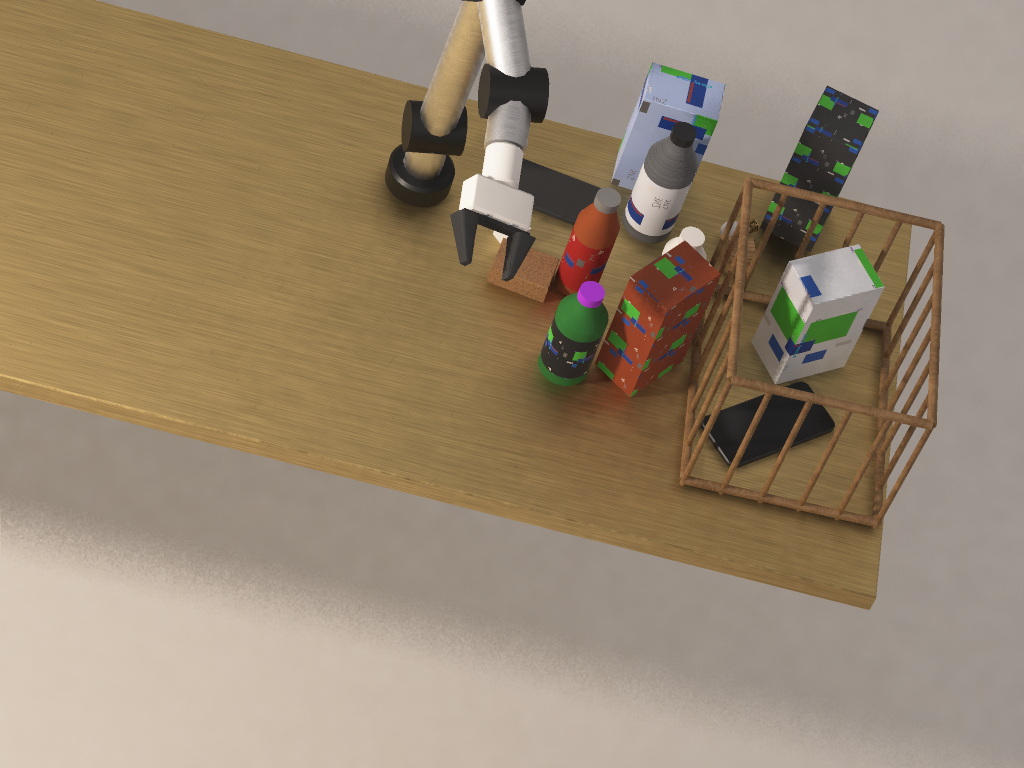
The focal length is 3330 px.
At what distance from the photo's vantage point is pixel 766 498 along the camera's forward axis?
3.92 meters

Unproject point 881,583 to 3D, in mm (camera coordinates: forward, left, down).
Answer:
(4923, -546, 295)

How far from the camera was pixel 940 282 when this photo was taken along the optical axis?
12.800ft

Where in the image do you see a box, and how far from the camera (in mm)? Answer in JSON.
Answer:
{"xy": [821, 163], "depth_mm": 4055}

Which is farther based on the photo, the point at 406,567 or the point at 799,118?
the point at 799,118

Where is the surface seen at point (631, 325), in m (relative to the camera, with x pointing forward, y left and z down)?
(3.903, -0.140, -0.069)

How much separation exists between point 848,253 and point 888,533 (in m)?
1.09

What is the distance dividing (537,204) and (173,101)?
465mm

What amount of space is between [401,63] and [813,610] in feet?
3.72

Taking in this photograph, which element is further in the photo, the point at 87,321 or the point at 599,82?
the point at 599,82

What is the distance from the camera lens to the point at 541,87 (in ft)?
12.26

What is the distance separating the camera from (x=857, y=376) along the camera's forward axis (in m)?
4.07

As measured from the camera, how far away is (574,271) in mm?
4010

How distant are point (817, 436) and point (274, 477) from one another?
1.07m

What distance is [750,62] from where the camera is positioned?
548.3 centimetres

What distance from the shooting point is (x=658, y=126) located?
4.07m

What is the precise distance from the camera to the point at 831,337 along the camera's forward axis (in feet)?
13.12
